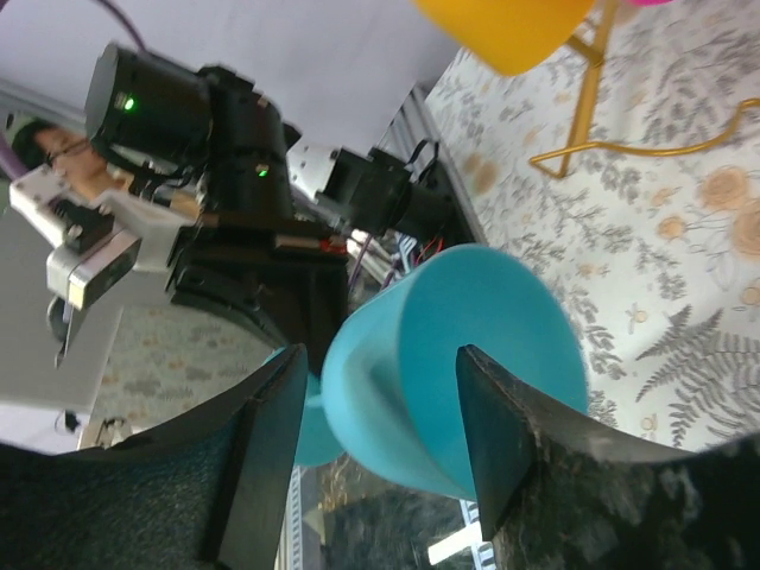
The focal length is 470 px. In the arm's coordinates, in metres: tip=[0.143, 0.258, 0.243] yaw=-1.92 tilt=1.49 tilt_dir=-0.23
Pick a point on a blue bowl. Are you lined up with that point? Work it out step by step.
Blue bowl: pixel (373, 368)
Going straight down, the gripper lands at: (734, 445)
Offset right in the image ~ -0.011 m
Offset up in the image ~ -0.002 m
Image right, in the arm's axes = (cos(yaw), sin(yaw)) = (cos(-1.92), sin(-1.92)) = (-0.342, -0.940)
Image up, in the arm's axes = (-sin(yaw), cos(yaw)) = (0.940, -0.342)
Move = offset right * image right + offset up * image up = -0.011 * (-0.342, -0.940) + (-0.002) * (0.940, -0.342) = (0.002, 0.011) m
Target = tip + move = (0.143, 0.258) + (0.002, 0.011) = (0.145, 0.269) m
Distance to move = sqrt(0.002**2 + 0.011**2) = 0.011 m
Lined up (within 0.02 m)? 0.011 < 0.02, so yes
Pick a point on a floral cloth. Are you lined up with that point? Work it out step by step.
Floral cloth: pixel (645, 244)
Going straight down, the gripper lands at: (734, 445)
Offset right in the image ~ -0.007 m
Offset up in the image ~ 0.144 m
Image right, in the arm's axes = (cos(yaw), sin(yaw)) = (cos(-1.92), sin(-1.92)) = (-0.342, -0.940)
Image up, in the arm's axes = (-sin(yaw), cos(yaw)) = (0.940, -0.342)
Move = offset right * image right + offset up * image up = -0.007 * (-0.342, -0.940) + 0.144 * (0.940, -0.342) = (0.138, -0.043) m
Target = tip + move = (0.143, 0.258) + (0.138, -0.043) = (0.281, 0.215) m
Distance to move = sqrt(0.138**2 + (-0.043)**2) = 0.145 m
Lined up (within 0.02 m)? 0.145 >= 0.02, so no
